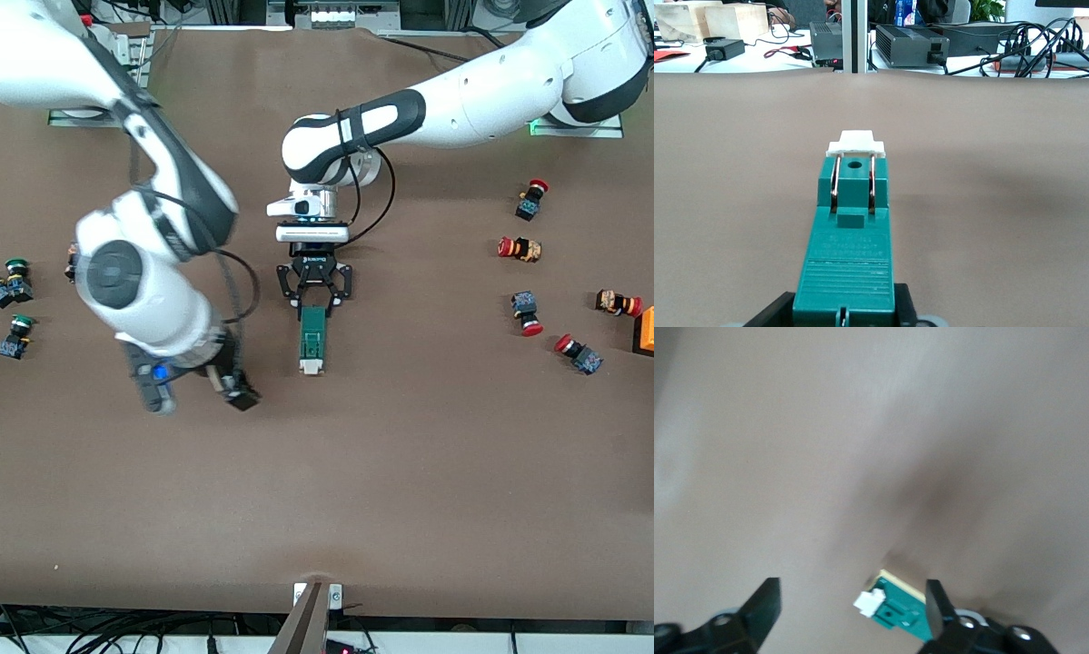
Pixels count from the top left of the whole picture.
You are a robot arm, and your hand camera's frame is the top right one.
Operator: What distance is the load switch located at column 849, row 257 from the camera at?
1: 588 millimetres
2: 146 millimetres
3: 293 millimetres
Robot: 2
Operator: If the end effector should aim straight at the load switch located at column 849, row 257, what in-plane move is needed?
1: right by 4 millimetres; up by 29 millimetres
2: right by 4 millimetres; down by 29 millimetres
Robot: 1
